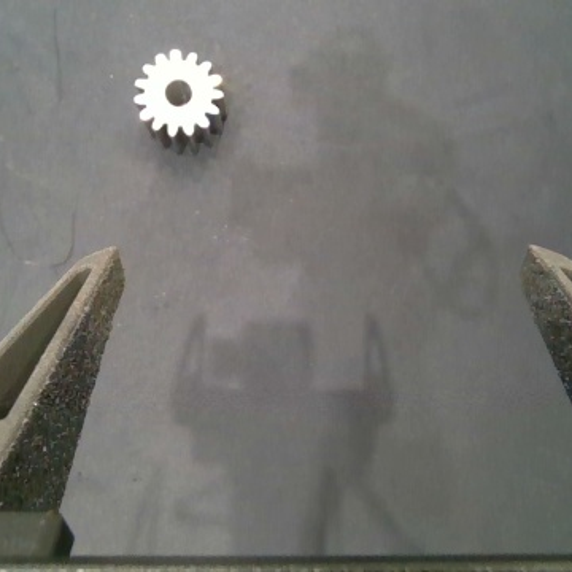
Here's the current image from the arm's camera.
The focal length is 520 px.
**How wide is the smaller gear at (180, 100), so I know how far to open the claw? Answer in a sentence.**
Width-wise, the smaller gear at (180, 100) comes in at 4.9 centimetres.

